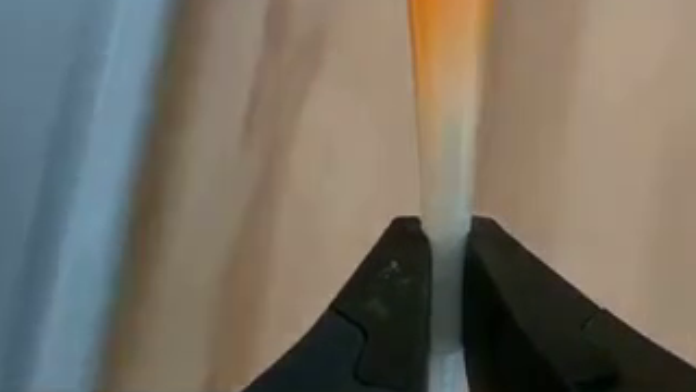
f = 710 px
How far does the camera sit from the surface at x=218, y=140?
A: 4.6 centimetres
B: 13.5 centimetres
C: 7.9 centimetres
B

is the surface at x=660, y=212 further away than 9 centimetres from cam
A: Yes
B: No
A

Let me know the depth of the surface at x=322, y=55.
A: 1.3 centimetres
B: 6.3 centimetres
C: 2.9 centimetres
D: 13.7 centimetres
D

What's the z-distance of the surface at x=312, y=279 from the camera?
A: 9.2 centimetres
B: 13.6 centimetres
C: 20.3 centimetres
B

